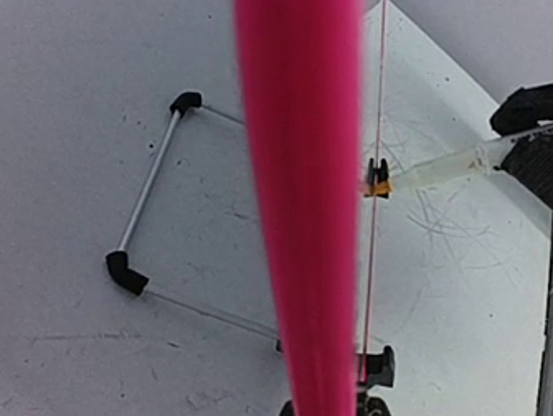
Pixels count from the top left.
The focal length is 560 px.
<question>Which has more distance from the camera: the point at (20,324) or the point at (385,33)?</question>
<answer>The point at (385,33)</answer>
<question>Please tell me the depth of the point at (28,70) as seen from the camera. (Unit: cm)</question>
<answer>32.3 cm</answer>
<question>depth of the point at (175,48)
(Unit: cm)</question>
<answer>41.4 cm</answer>
